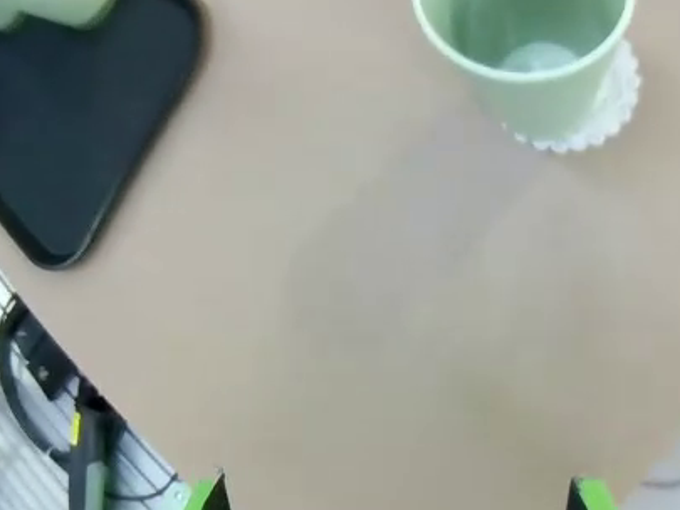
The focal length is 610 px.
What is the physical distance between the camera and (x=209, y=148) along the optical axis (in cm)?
44.6

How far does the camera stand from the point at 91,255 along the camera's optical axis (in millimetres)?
487

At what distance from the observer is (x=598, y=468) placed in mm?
342

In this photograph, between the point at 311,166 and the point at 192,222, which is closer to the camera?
the point at 311,166

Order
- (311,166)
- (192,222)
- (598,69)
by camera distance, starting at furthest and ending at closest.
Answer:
(192,222)
(311,166)
(598,69)

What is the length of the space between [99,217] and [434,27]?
0.331 metres

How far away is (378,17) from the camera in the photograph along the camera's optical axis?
1.317ft

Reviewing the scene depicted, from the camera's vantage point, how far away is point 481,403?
37.1 cm

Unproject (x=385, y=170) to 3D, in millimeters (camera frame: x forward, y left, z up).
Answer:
(397, -29, 56)

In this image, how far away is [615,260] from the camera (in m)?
0.343

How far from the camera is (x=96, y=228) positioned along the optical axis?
0.470m

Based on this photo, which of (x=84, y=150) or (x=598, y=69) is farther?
(x=84, y=150)

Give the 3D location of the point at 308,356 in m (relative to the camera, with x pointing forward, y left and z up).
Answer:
(0.414, 0.022, -0.069)

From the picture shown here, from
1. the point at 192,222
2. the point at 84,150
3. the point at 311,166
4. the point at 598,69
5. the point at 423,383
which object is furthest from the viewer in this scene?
the point at 84,150

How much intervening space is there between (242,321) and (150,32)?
24.9 cm

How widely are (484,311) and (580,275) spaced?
0.209 ft

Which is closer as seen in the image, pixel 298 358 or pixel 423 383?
pixel 423 383

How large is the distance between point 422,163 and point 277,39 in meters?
0.146

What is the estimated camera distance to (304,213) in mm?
417

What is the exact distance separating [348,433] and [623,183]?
0.800 feet

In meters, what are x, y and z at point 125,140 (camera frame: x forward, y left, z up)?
(0.469, 0.174, 0.095)

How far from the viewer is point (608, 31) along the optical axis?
0.267 meters

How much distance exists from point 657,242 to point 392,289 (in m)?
0.171
